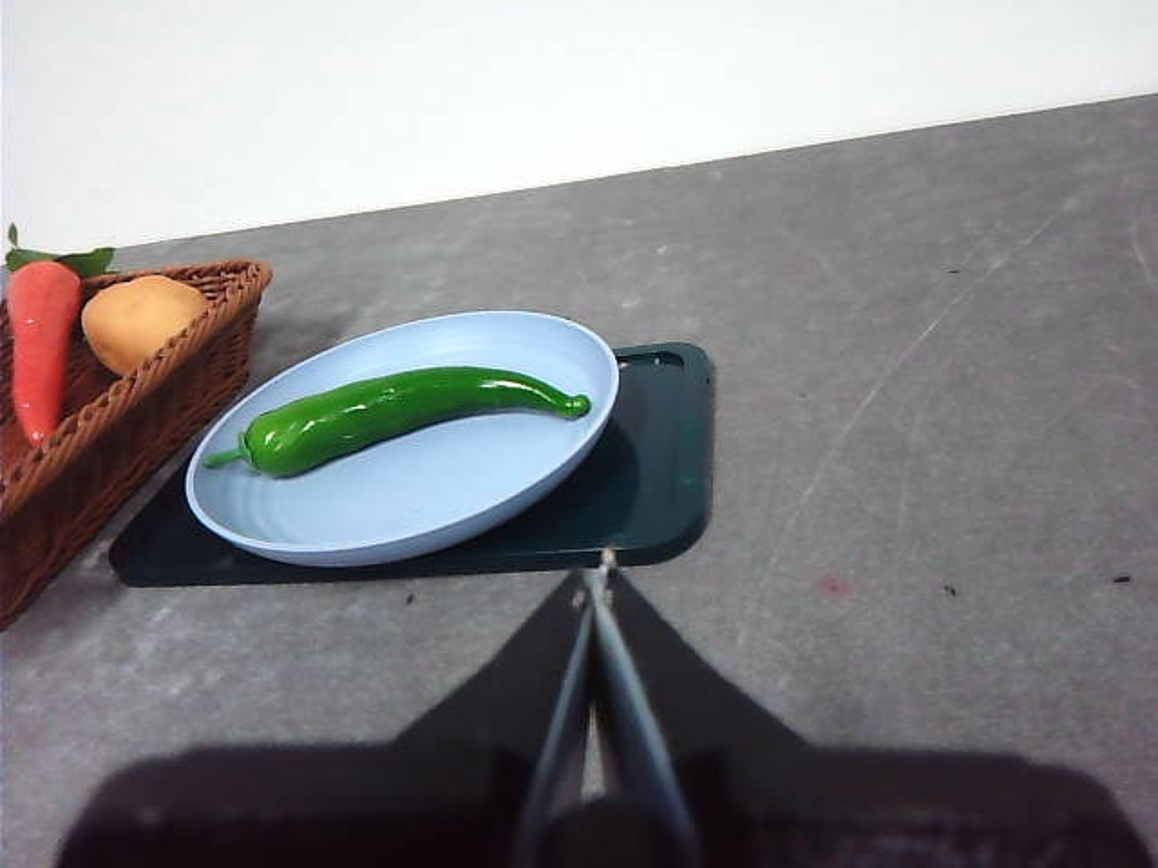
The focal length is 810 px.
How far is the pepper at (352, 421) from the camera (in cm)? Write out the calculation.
Real span: about 14.5 cm
Edge pixels: (238, 445), (547, 383)
Span in pixels = sqrt((547 - 238)^2 + (445 - 383)^2) = 315 px
Distance = focal length * real span / span in pixels = 810 * 14.5 / 315 = 37.3 cm
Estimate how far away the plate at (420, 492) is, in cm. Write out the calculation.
Real span: about 19.1 cm
Edge pixels: (190, 508), (617, 375)
Span in pixels = sqrt((617 - 190)^2 + (508 - 375)^2) = 447 px
Distance = focal length * real span / span in pixels = 810 * 19.1 / 447 = 34.6 cm
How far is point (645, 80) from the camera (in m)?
0.675
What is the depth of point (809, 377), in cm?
39.3
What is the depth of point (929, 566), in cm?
28.1
